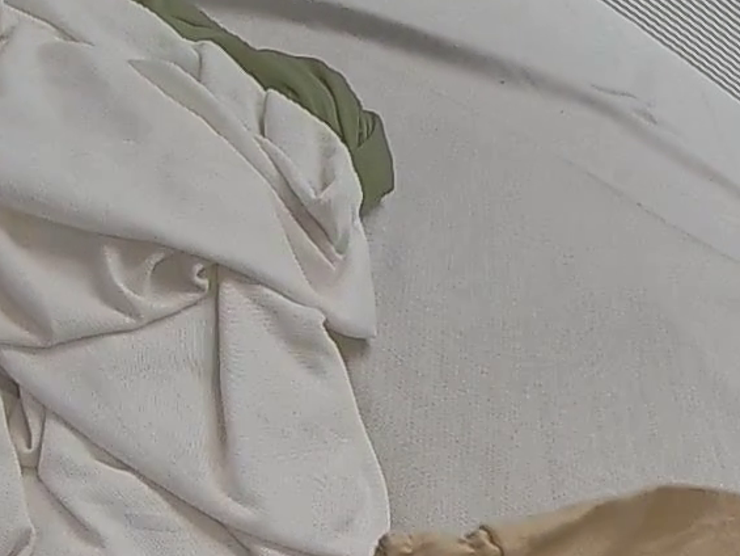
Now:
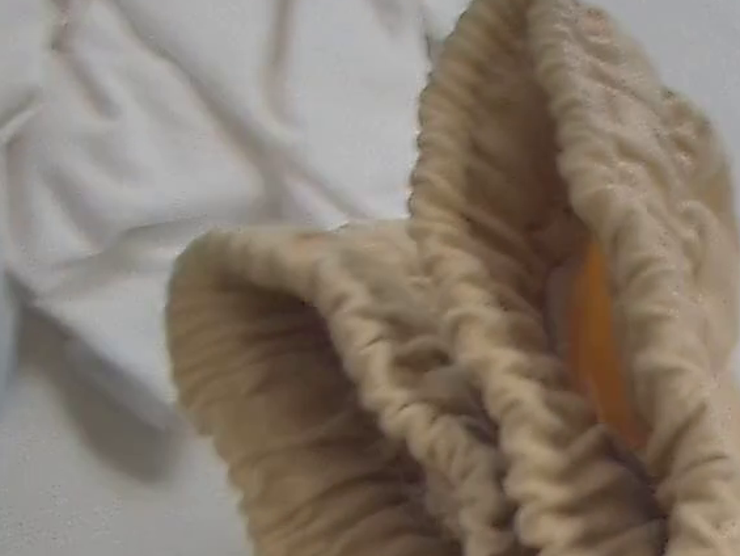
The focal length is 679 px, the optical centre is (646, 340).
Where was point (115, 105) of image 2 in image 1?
[99, 532]
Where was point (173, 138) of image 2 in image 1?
[153, 542]
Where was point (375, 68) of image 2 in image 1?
[308, 411]
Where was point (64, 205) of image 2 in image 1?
out of view
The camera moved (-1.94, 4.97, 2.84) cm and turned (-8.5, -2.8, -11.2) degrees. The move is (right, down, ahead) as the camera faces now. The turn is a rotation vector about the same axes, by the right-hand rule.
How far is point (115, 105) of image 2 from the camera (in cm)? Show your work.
Match in image 1: (99, 532)
Lens distortion: too large to triangulate
Estimated depth ≈ 11.8 cm
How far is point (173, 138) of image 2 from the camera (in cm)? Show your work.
Match in image 1: (153, 542)
Lens distortion: too large to triangulate
Estimated depth ≈ 13.0 cm
